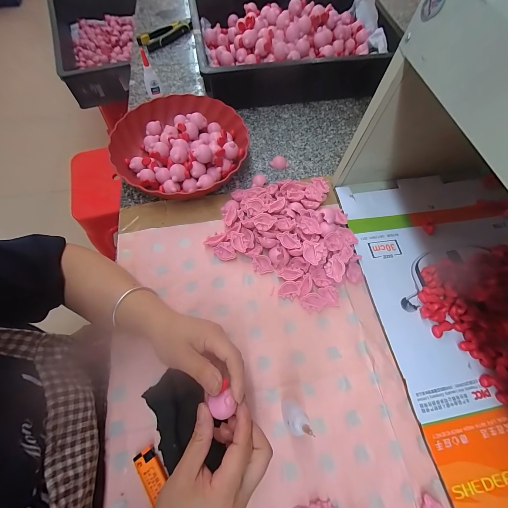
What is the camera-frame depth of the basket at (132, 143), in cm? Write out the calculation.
Edges: (108, 146), (248, 146)
Real span parallel to the image plane ≈ 26.3 cm
Apparent span = 248 − 108 = 140 px
Focal length ≈ 240 px
Distance = focal length × real span ÷ apparent span = 240 × 26.3 ÷ 140 = 45.1 cm
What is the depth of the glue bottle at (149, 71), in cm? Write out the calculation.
Edges: (142, 47), (154, 97)
Real span parallel to the image plane ≈ 11.1 cm
Apparent span = √((154 − 142)² + (97 − 47)²) = 51 px
Distance = focal length × real span ÷ apparent span = 240 × 11.1 ÷ 51 = 52.2 cm
